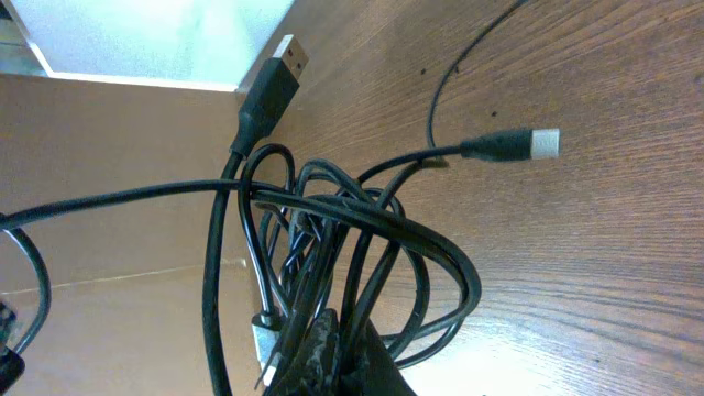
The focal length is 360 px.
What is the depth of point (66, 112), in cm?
71.1
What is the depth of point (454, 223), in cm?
29.2
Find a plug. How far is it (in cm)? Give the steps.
Pixel: (275, 87)
Edges: (251, 87), (286, 106)
Size in the image = sqrt((286 - 251)**2 + (106 - 87)**2) = 40 px
True size ~ 1.4 cm
Depth = focal length * true size / size in the image = 360 * 1.4 / 40 = 12.6 cm
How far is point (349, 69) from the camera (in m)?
0.418
